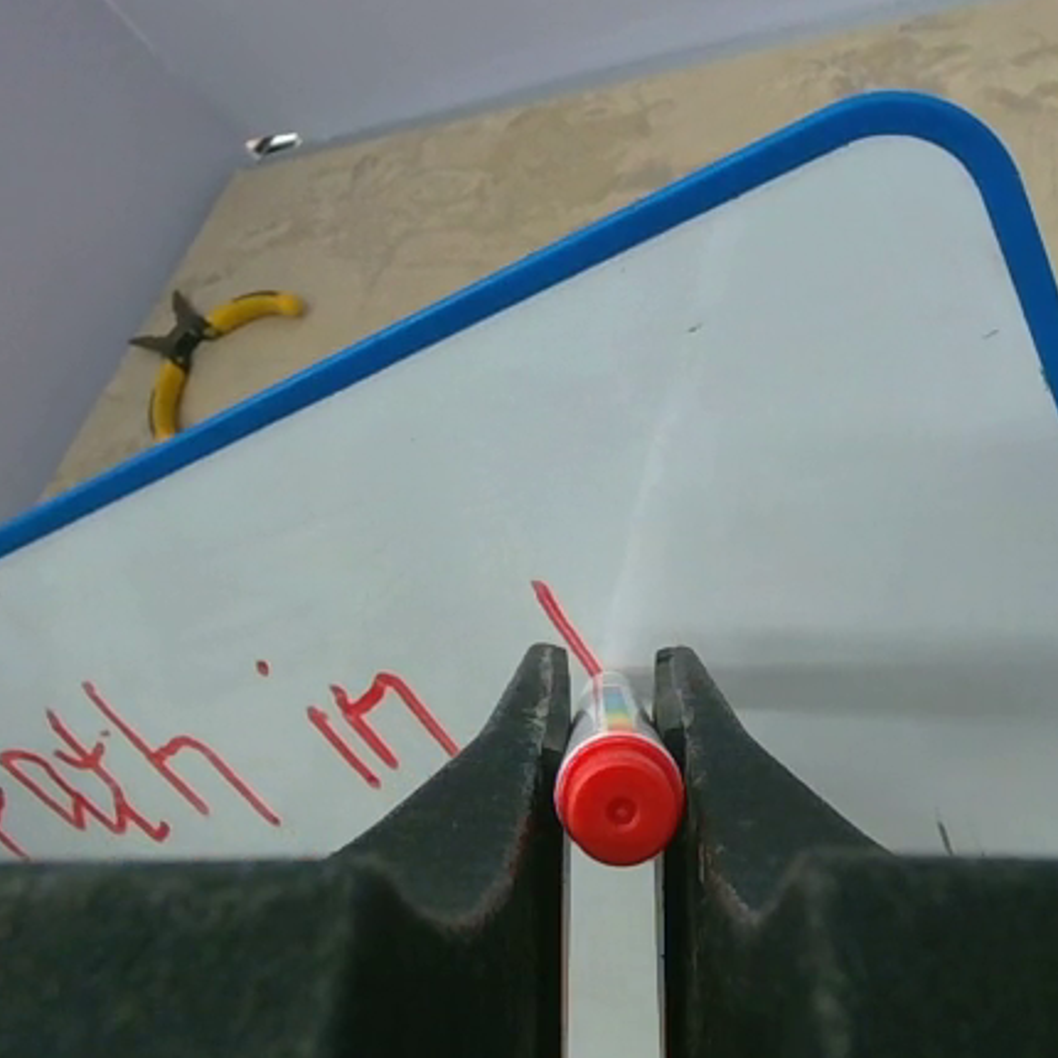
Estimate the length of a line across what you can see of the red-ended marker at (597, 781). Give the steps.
True size: about 1.1 cm
Opposite edges: (557, 804), (662, 745)
Apparent size = sqrt((662 - 557)^2 + (804 - 745)^2) = 120 px
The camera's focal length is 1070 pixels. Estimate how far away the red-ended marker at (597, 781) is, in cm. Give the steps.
Distance = focal length * true size / apparent size = 1070 * 1.1 / 120 = 9.8 cm
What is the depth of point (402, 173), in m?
0.643
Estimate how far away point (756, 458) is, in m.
0.186
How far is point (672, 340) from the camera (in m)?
0.176
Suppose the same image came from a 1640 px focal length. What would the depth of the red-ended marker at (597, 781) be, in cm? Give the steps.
Distance = focal length * true size / apparent size = 1640 * 1.1 / 120 = 15.0 cm
